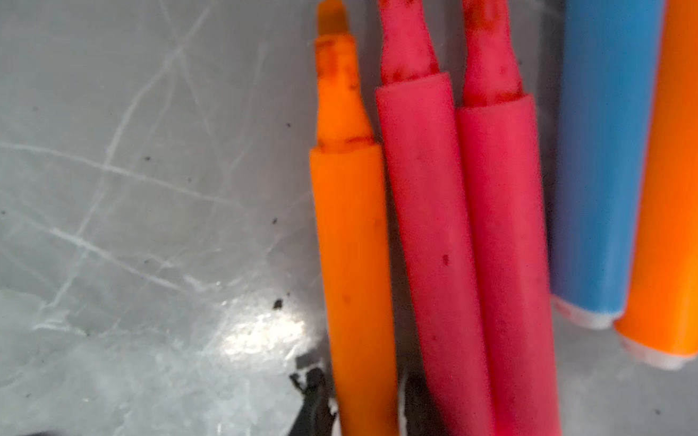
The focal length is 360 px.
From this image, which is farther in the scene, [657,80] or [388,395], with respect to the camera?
[388,395]

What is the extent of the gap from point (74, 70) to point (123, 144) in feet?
0.057

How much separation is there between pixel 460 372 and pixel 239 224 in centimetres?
6.0

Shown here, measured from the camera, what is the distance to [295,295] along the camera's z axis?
0.094 metres

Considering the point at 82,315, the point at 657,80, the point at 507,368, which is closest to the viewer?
the point at 657,80

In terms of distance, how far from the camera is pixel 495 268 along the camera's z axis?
0.237 feet

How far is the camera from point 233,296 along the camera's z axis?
96 millimetres

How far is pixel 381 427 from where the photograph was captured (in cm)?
8.4

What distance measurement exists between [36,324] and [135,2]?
3.35 inches

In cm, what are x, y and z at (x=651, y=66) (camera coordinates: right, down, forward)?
(5.1, -2.4, 5.7)

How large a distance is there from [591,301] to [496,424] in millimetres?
35

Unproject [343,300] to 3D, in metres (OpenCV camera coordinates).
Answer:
(-0.001, 0.016, 0.075)

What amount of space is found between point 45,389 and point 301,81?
11.2 centimetres

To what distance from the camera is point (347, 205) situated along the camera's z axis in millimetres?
70

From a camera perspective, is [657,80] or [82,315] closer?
[657,80]

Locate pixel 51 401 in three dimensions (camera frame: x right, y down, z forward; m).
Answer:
(-0.086, 0.050, 0.112)

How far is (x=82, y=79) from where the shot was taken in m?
0.081

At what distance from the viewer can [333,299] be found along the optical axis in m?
0.076

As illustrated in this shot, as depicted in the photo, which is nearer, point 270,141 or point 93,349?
point 270,141

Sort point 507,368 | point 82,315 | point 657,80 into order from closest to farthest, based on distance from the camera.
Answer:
point 657,80
point 507,368
point 82,315

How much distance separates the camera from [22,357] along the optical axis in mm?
108

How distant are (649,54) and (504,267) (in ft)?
0.140

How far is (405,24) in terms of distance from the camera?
62 mm
